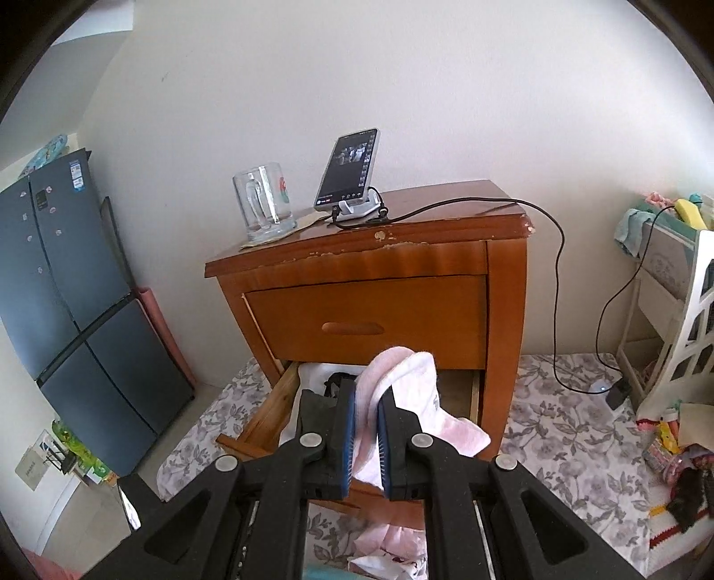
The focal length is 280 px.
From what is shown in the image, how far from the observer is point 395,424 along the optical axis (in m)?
0.090

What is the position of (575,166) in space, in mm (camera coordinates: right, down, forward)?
(494, -341, 415)

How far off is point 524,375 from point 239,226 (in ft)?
3.303

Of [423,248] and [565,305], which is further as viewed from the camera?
[565,305]

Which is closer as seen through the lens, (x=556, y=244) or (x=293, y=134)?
(x=556, y=244)

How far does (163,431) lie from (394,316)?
1.757 metres

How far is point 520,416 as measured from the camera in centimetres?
53.8

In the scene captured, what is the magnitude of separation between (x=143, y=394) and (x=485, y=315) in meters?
1.753

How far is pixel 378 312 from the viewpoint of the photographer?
37.1cm

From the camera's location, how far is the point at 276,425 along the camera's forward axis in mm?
473

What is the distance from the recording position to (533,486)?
0.051 meters

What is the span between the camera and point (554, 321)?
63.1 centimetres

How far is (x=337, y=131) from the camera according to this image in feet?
1.894

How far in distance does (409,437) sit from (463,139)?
637 millimetres

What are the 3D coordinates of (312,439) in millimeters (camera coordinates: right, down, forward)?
(-15, 39, 79)

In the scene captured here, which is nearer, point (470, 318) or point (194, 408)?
point (470, 318)

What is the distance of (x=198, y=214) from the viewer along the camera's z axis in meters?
0.877
